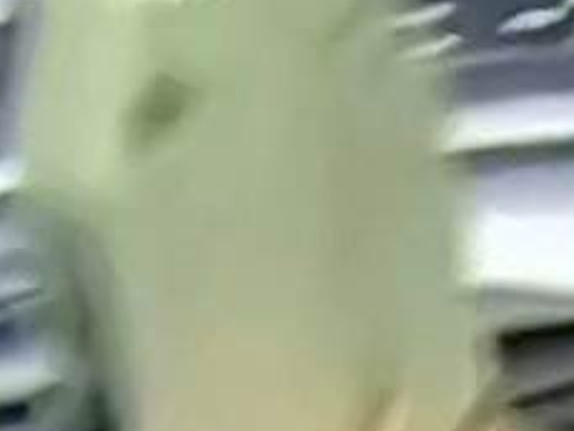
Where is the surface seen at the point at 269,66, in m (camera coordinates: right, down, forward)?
(-0.002, -0.013, 0.168)

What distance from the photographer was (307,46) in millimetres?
170

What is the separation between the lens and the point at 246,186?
6.68 inches

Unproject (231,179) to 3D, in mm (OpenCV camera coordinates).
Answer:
(-5, -3, 169)

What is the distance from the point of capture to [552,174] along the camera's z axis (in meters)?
0.30

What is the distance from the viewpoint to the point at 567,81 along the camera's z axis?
0.32 m

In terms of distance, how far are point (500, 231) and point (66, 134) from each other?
0.16m

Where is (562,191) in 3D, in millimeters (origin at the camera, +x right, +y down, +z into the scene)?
(45, -4, 307)

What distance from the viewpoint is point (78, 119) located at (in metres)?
0.17

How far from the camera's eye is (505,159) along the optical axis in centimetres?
30.5

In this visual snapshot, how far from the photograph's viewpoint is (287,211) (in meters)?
0.17

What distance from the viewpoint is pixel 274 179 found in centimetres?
17.0

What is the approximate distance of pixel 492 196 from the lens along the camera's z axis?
310mm
